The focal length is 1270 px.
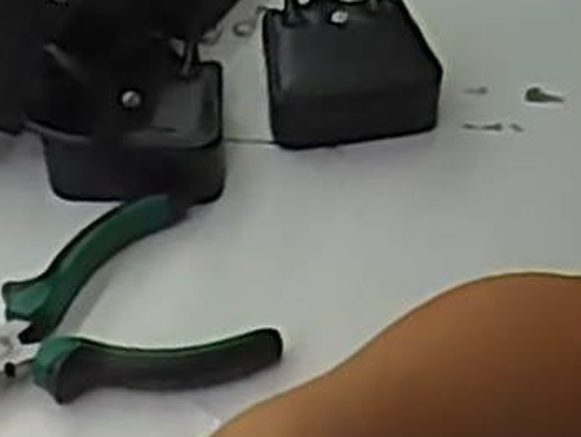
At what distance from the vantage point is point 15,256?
56.8 cm

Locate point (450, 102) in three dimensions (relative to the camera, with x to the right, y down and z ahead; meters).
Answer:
(0.075, -0.055, 0.599)

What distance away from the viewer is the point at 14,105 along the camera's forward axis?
53.2 cm

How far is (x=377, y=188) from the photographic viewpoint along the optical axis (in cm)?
58.5

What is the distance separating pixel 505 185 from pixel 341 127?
0.271 feet

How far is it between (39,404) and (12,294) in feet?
0.15

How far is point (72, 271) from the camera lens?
0.51m

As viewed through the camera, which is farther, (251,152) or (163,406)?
(251,152)

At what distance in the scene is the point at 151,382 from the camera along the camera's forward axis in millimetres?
484

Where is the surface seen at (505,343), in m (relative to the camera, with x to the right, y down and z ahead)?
(0.063, 0.036, 0.373)

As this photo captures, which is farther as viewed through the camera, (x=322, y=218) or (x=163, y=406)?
(x=322, y=218)

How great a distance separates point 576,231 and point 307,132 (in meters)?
0.14

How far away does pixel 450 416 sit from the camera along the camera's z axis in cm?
34.4

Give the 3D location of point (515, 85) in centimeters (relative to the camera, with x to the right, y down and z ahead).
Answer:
(10.7, -6.3, 60.9)

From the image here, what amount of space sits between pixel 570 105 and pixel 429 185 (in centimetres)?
7.8

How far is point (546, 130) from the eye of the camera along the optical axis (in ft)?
1.94

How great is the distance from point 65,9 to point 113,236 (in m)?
0.10

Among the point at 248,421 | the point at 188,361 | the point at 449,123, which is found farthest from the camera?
the point at 449,123

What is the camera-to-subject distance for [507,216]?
0.60m

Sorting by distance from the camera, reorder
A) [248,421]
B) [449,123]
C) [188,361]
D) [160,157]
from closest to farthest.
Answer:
[248,421]
[188,361]
[160,157]
[449,123]

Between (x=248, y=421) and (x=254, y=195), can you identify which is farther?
(x=254, y=195)

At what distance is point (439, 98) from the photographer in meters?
0.58

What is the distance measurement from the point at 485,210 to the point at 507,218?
1.1cm
